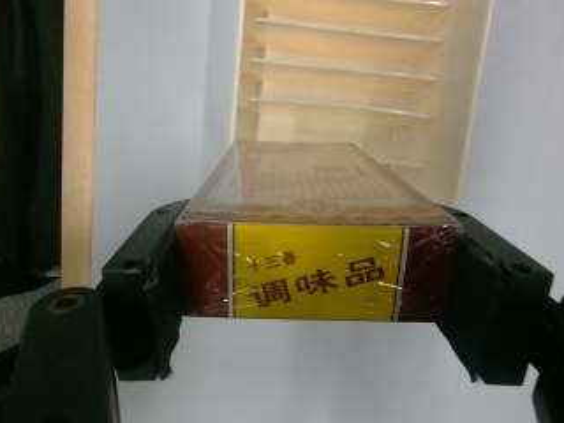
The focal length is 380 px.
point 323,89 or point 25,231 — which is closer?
point 323,89

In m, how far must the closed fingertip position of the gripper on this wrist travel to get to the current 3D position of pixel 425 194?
0.179

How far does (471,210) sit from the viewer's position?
0.339m

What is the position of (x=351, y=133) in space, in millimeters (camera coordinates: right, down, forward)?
(56, -64, 313)

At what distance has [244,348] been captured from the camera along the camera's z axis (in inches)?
13.78

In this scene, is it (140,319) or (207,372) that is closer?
(140,319)

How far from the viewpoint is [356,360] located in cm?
36.1

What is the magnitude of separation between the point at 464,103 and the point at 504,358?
0.653 feet

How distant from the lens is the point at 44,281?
438 millimetres

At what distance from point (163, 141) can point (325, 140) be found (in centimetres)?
13.2

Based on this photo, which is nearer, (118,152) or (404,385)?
(118,152)

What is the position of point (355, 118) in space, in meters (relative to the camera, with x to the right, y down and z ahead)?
(0.059, -0.074, 0.311)

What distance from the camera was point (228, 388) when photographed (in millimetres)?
357

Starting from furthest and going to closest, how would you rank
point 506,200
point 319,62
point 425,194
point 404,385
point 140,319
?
point 404,385 → point 506,200 → point 319,62 → point 425,194 → point 140,319

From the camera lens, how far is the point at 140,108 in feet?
0.991

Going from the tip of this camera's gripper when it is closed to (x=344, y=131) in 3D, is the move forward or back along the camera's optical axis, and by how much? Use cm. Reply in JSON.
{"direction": "forward", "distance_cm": 20.0}

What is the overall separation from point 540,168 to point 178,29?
12.69 inches

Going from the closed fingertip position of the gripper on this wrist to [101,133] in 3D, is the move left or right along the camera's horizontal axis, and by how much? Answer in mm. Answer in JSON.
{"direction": "left", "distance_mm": 151}

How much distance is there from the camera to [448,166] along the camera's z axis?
0.805ft

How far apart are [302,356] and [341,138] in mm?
201

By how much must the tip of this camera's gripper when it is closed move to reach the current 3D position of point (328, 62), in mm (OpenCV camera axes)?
(31, -122, 185)

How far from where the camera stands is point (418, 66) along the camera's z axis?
274 mm

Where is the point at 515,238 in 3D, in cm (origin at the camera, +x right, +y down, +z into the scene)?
(20.8, 2.4, 34.7)

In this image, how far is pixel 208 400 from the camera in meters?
0.358

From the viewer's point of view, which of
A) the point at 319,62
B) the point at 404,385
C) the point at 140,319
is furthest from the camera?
the point at 404,385

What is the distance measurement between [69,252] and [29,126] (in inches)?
4.69

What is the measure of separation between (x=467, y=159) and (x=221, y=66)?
0.220 m
